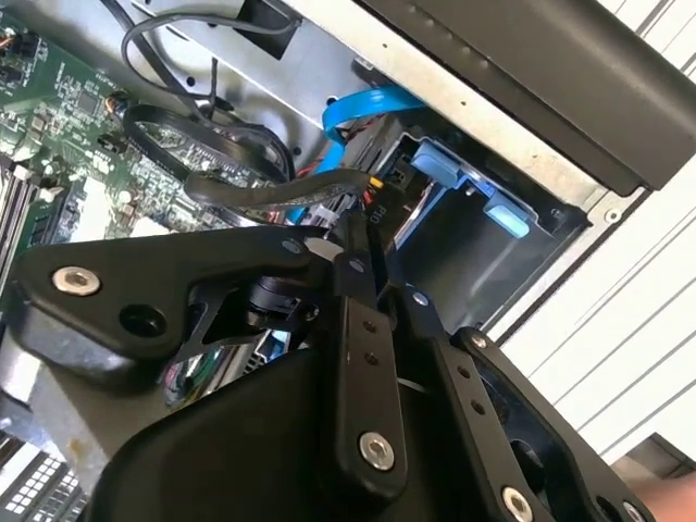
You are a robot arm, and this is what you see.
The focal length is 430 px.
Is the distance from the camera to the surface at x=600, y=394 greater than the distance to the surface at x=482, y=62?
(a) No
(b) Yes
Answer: b
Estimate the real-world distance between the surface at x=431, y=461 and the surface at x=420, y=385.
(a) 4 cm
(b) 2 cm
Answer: b
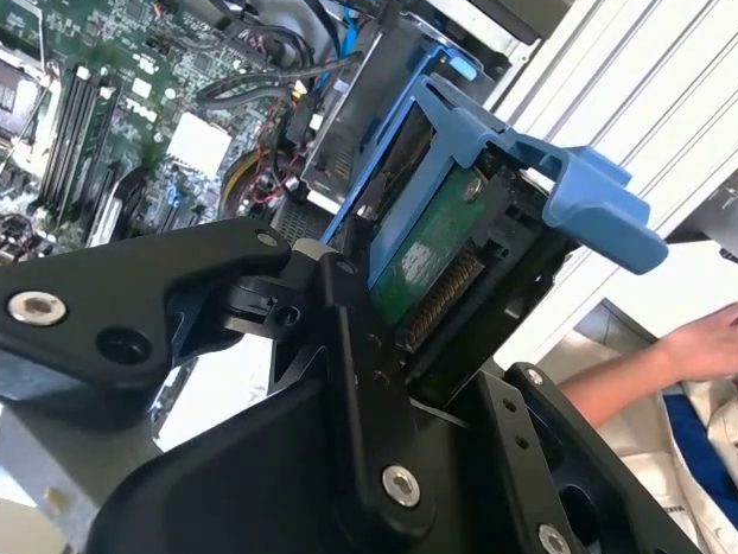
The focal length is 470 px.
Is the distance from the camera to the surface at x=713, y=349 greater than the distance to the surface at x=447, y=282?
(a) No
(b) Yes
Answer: b
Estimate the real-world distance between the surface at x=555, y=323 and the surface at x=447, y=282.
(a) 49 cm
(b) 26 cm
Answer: a
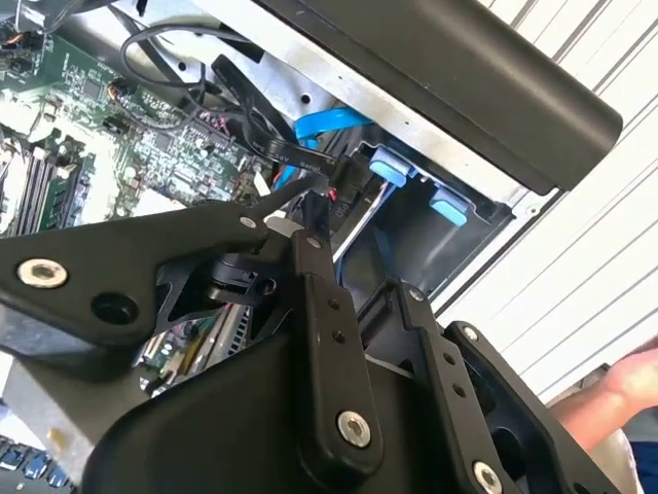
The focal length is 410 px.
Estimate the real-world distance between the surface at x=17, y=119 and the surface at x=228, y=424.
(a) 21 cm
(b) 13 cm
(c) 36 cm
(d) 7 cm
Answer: c
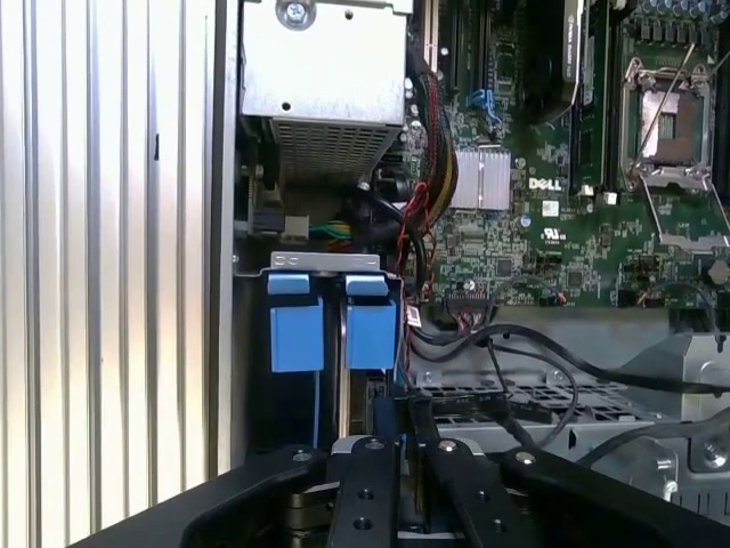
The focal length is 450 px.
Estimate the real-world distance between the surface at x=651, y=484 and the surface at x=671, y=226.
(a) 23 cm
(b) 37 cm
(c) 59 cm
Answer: a
